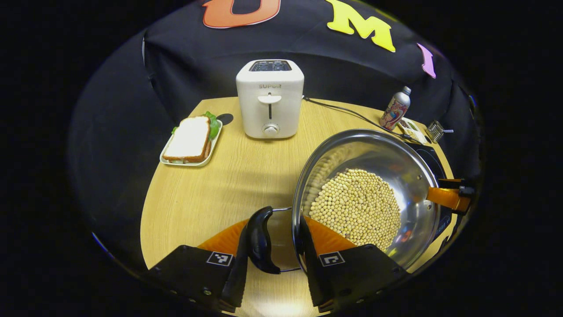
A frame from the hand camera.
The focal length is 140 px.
nearer to lens (the surface at (368, 202) / the surface at (216, 149)) = the surface at (368, 202)
nearer to lens (the surface at (312, 98) / the surface at (199, 137)) = the surface at (199, 137)
nearer to lens (the surface at (209, 93) / the surface at (286, 73)) = the surface at (286, 73)
the surface at (265, 55) z-depth = 13.8 inches
Euclidean distance the surface at (265, 55) to the surface at (286, 73) = 12.2 inches
